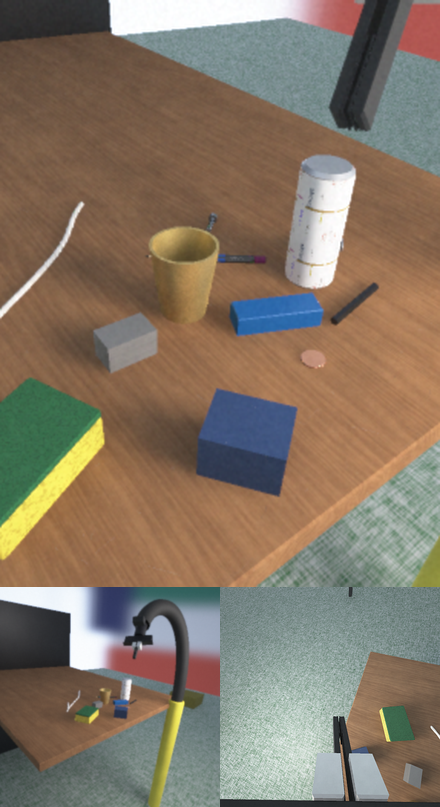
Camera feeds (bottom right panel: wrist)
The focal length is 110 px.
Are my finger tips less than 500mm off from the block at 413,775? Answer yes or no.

yes

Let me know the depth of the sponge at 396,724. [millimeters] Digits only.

346

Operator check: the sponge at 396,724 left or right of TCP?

right

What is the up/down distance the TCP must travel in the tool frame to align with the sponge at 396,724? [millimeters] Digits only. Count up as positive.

-136

